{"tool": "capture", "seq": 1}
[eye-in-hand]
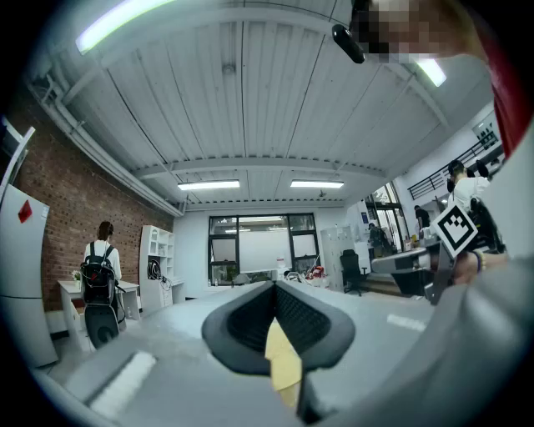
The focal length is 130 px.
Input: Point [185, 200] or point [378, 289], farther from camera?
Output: point [185, 200]
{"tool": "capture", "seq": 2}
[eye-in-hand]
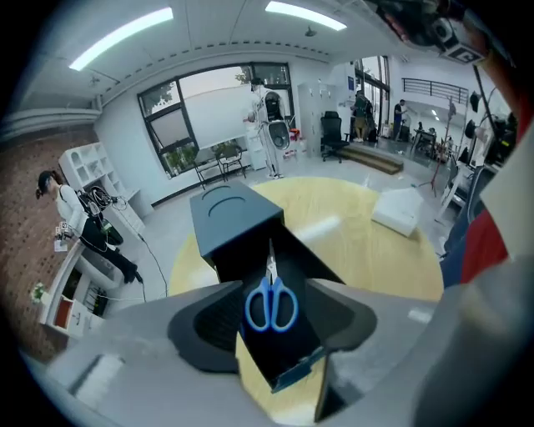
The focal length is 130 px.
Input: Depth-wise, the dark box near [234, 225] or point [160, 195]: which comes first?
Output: the dark box near [234, 225]
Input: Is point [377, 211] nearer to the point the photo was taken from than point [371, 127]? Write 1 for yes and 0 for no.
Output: 1
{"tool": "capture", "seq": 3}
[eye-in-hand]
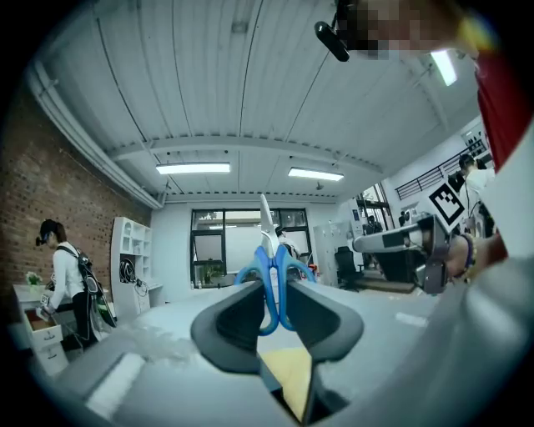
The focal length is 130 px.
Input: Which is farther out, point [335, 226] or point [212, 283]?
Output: point [335, 226]
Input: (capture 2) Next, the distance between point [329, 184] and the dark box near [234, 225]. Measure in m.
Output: approximately 0.37 metres
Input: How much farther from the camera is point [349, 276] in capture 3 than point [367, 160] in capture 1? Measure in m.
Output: 0.33 metres
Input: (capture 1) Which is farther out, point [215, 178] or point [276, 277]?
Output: point [276, 277]
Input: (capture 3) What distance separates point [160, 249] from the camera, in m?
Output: approximately 2.49 metres
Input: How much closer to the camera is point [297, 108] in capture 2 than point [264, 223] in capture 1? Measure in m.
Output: 1.41 metres
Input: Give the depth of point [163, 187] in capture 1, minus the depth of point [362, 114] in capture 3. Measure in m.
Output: 1.20 metres
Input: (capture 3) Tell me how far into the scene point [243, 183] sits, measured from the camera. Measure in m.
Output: approximately 2.88 metres
